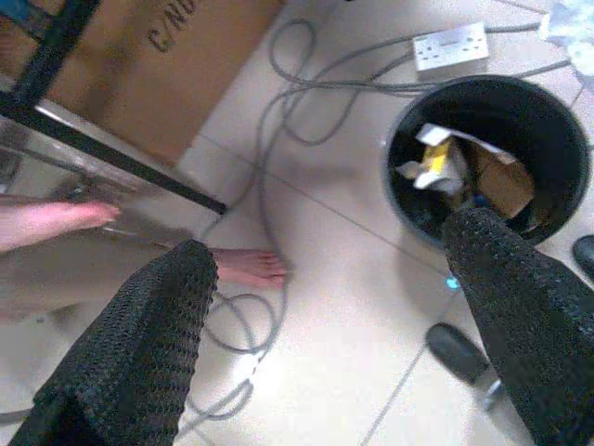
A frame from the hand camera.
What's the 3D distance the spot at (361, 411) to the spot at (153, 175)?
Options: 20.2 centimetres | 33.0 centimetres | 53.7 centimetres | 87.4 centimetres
53.7 centimetres
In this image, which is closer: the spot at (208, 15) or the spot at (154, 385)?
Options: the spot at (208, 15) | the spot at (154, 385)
the spot at (154, 385)
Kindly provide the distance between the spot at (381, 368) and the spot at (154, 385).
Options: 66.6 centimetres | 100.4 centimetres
66.6 centimetres
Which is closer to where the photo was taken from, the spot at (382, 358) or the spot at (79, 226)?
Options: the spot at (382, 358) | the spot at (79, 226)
the spot at (79, 226)
